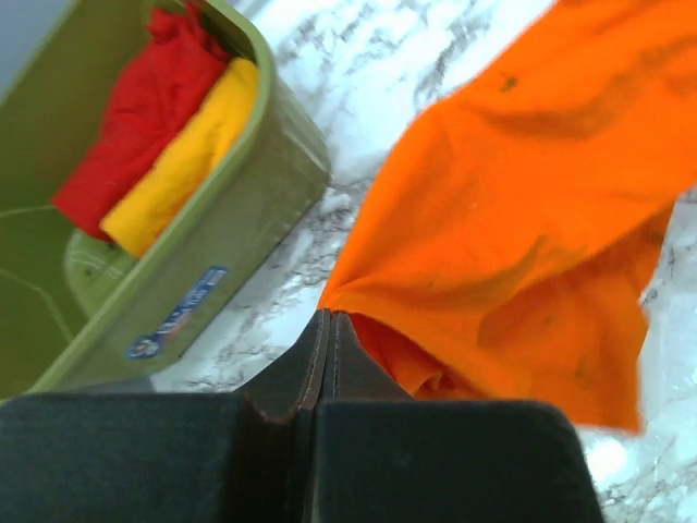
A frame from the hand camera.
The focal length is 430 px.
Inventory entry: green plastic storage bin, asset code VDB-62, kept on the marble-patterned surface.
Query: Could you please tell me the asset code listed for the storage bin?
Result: The asset code listed for the storage bin is VDB-62.
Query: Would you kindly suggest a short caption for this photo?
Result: Robot gripper sorting colourful laundry
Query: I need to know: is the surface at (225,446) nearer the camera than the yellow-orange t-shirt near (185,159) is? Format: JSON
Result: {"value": true}
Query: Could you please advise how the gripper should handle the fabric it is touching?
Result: Pinch a fold of it firmly and lift slowly so that it doesn't slip or snag.
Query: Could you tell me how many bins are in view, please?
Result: One bin
